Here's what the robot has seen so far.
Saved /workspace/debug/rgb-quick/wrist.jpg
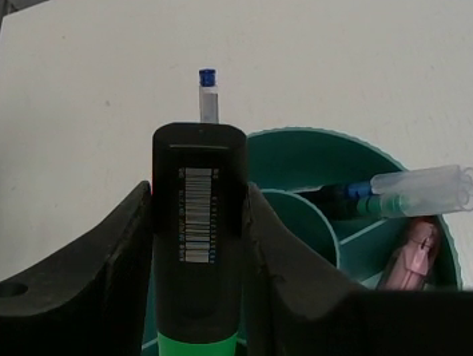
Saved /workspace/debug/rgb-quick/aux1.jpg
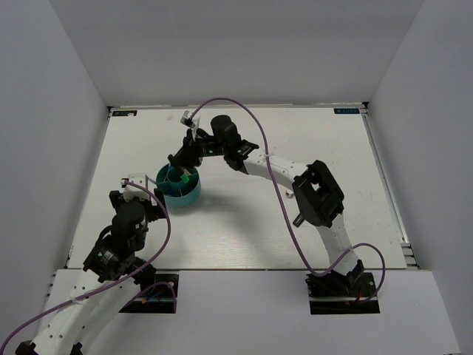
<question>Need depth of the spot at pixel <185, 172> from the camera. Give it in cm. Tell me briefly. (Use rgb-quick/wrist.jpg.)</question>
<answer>Roughly 13.1 centimeters from the viewpoint.</answer>
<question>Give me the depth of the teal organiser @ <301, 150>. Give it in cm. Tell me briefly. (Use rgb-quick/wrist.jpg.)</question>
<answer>Looks like 27.1 centimeters.</answer>
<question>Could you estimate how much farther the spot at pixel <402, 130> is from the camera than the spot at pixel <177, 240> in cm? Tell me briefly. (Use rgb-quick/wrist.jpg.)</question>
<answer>Close to 20.2 centimeters.</answer>
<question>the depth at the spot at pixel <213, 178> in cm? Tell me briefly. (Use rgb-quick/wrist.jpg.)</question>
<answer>About 13.3 centimeters from the camera.</answer>
